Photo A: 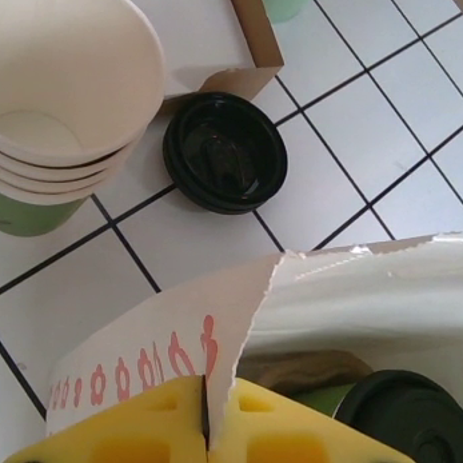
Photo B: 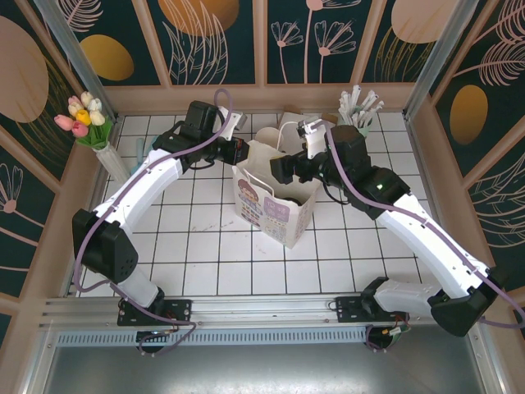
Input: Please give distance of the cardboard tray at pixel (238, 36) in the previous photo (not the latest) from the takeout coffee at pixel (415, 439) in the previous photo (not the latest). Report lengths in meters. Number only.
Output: 0.305
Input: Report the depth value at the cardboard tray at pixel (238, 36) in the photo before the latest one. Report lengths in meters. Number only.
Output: 0.413
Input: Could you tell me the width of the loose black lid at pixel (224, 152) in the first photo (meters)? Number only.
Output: 0.091
